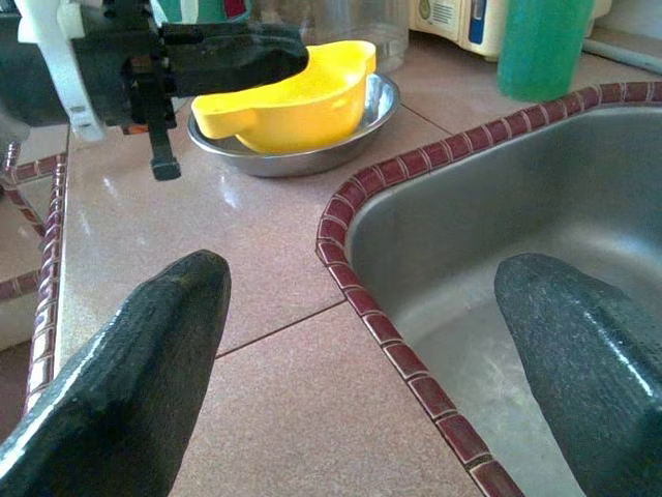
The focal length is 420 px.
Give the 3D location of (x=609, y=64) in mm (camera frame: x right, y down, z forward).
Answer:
(251, -163, 372)

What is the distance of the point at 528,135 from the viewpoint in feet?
1.080

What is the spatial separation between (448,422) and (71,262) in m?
0.239

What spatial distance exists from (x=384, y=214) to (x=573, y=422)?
23.2cm

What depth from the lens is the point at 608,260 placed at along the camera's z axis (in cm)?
38.8

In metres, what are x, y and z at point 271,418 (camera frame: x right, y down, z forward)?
(-0.024, 0.071, 0.168)

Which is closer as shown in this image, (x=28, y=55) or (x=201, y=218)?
(x=28, y=55)

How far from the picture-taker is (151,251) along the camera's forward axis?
0.843 feet

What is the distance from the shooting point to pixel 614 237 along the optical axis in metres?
0.385

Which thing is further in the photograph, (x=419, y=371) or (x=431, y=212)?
(x=431, y=212)

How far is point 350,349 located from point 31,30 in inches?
7.40

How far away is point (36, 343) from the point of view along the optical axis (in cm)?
21.8

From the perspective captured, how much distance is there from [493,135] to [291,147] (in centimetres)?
15.9

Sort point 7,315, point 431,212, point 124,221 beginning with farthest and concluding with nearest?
point 7,315 > point 431,212 > point 124,221

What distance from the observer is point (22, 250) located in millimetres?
453

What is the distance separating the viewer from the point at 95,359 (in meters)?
0.059

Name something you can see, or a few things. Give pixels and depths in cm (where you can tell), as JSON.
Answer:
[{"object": "yellow bowl", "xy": [294, 93]}, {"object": "shallow steel dish", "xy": [363, 130], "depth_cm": 28.5}]

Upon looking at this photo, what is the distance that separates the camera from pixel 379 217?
0.295 m
